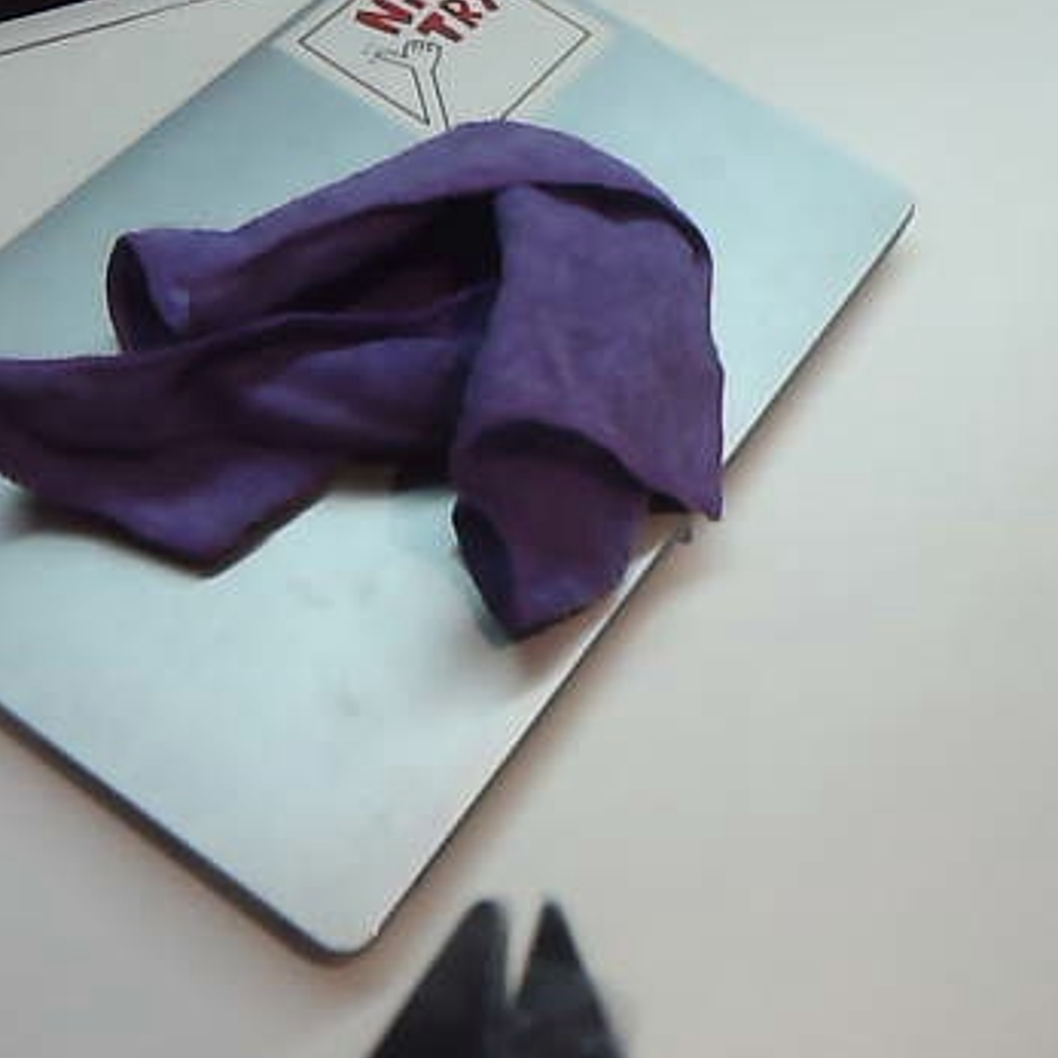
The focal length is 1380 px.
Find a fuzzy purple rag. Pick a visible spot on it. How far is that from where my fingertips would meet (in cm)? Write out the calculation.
Where the fingertips would meet: at (518, 957), depth ≈ 9.5 cm
Fuzzy purple rag: at (556, 269), depth ≈ 38.1 cm
Ahead = object depth - fingertip depth = 38.1 - 9.5 = 28.6 cm
Right of the fingertips ≈ -1.8 cm
Down from the fingertips ≈ -7.5 cm
Total distance = sqrt(ahead^2 + right^2 + down^2) = sqrt(28.6^2 + (-1.8)^2 + (-7.5)^2) = 29.6 cm
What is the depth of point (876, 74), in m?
0.567
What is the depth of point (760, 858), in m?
0.398
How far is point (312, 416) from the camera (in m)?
0.395
